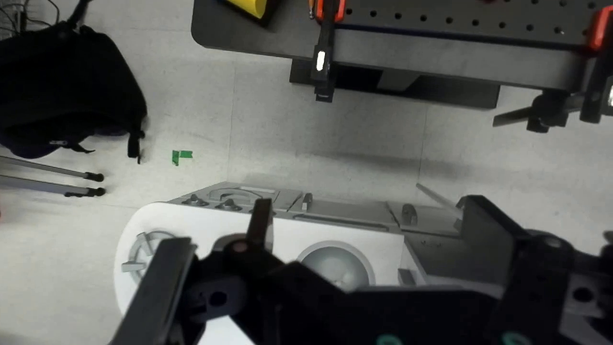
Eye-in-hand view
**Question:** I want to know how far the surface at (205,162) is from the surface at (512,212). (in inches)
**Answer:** 38.8

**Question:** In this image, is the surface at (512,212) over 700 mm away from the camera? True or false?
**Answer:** true

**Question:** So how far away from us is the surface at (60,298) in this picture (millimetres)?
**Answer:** 1324

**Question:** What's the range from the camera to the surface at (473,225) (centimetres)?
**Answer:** 15.2

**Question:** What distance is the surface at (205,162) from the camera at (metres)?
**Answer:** 1.187

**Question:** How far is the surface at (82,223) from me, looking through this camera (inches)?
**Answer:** 50.5

